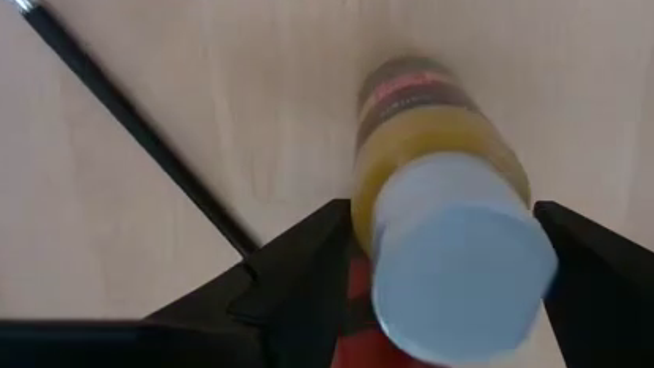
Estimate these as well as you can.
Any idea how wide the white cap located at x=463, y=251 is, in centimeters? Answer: 2.6
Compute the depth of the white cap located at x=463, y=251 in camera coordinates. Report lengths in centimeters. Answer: 7.1
